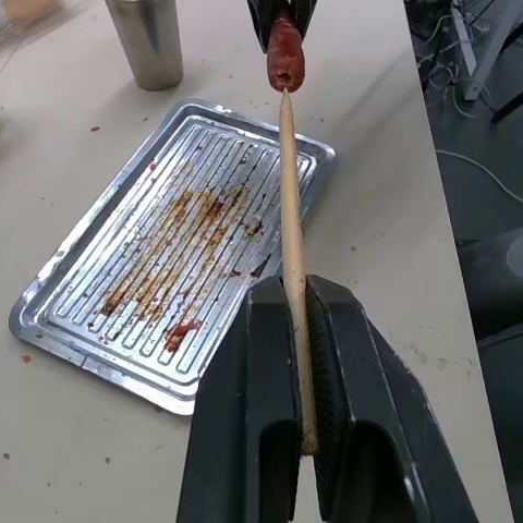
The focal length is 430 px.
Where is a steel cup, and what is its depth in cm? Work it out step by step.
Pixel: (145, 37)
Opposite edges: (122, 47), (179, 39)
Apparent size = √((179 − 122)² + (47 − 39)²) = 58 px
True size ≈ 4.8 cm
Depth = focal length × true size / apparent size = 430 × 4.8 / 58 = 35.6 cm
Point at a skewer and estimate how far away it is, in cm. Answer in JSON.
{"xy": [287, 185], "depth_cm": 12.4}
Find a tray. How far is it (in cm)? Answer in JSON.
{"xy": [111, 339], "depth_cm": 24.3}
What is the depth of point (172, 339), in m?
0.240
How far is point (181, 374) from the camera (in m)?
0.228
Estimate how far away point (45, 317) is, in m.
0.256
